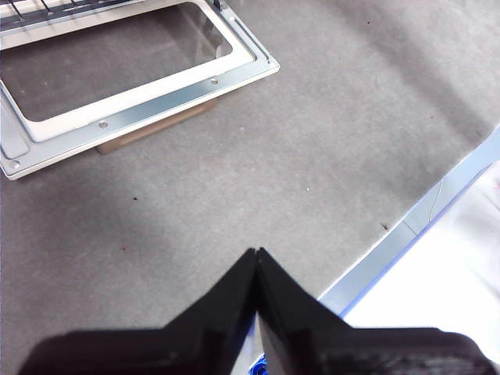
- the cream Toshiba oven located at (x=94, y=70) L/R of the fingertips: left
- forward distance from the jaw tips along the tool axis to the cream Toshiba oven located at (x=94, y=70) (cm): 31.1
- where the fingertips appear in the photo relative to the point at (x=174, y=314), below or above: above
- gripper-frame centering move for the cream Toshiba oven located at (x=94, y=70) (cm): 17.9 left / 5.5 up
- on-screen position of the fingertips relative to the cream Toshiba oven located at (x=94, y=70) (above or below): below
